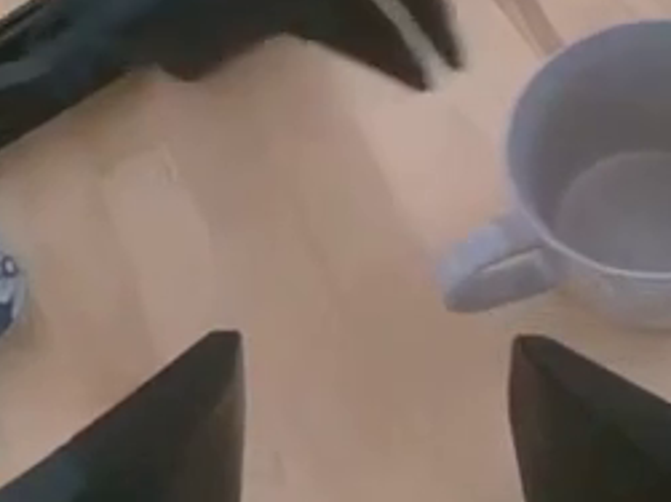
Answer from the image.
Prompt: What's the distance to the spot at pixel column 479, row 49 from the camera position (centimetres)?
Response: Approximately 44.6 cm.

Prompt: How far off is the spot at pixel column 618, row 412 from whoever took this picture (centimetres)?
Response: Approximately 8.8 cm.

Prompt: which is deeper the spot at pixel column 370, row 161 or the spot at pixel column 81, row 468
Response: The spot at pixel column 370, row 161.

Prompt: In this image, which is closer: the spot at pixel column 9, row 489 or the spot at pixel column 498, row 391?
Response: The spot at pixel column 9, row 489.

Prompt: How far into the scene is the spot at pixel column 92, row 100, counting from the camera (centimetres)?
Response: Approximately 51.3 cm.

